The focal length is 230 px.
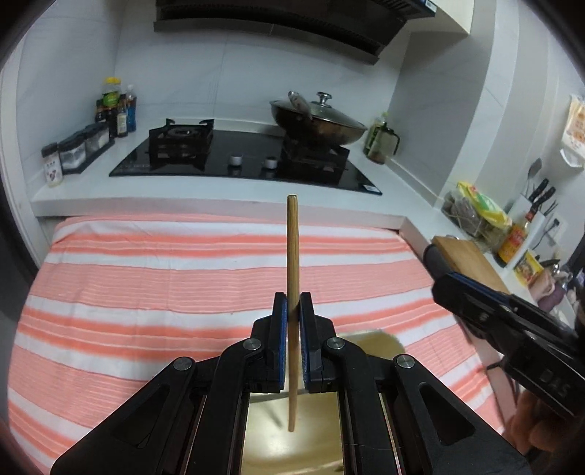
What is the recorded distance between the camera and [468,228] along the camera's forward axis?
0.583m

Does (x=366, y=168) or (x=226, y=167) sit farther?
(x=366, y=168)

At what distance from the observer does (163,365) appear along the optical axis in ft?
0.715

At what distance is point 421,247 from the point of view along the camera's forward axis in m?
0.501

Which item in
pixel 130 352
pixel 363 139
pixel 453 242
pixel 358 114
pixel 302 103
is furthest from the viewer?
pixel 363 139

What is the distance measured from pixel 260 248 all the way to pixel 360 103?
2.873 feet

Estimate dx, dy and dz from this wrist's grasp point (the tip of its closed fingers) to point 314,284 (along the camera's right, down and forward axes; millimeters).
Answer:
(40, 38, 248)

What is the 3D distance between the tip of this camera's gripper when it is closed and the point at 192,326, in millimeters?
211

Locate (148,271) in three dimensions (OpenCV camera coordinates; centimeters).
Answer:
(-23.2, 4.9, 31.6)

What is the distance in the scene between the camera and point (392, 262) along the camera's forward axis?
1.557ft

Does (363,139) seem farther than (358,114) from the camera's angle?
Yes

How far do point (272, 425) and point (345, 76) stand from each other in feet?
3.690

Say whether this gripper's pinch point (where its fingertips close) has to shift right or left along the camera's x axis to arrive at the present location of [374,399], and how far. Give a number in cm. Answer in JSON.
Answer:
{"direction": "right", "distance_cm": 2.4}

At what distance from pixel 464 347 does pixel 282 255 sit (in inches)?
16.60

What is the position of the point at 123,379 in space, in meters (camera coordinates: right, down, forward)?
(-0.208, 0.171, 0.182)

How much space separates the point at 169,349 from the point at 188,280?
11.8cm

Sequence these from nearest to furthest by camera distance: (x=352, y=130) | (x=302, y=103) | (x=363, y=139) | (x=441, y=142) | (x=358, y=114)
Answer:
(x=302, y=103) < (x=352, y=130) < (x=441, y=142) < (x=358, y=114) < (x=363, y=139)

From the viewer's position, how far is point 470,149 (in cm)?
54.8

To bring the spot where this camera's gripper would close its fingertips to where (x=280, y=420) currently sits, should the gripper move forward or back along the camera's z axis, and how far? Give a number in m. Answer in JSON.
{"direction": "forward", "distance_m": 0.069}

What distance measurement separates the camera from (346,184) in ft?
1.993

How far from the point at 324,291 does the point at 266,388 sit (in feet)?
1.026

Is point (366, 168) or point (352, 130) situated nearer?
point (352, 130)

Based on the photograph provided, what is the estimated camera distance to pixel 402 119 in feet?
2.664

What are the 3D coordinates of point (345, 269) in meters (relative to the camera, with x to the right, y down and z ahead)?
(0.107, 0.053, 0.426)

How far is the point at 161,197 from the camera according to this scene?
387 mm

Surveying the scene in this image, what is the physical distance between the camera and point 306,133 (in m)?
0.579

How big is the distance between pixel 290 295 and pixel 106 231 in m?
0.419
